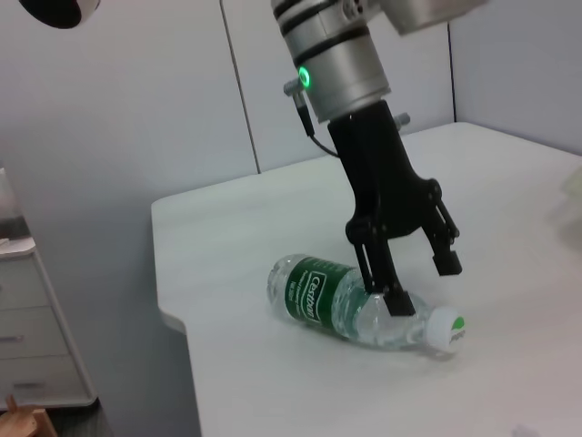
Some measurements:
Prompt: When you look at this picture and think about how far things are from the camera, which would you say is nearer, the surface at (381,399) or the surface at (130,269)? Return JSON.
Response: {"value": "surface at (381,399)"}

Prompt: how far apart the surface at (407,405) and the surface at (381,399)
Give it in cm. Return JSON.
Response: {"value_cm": 2.0}

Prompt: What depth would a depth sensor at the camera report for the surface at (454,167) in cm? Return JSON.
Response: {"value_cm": 83.5}

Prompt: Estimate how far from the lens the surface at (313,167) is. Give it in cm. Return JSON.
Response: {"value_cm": 96.1}

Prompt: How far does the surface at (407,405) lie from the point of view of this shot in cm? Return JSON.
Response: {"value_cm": 39.3}

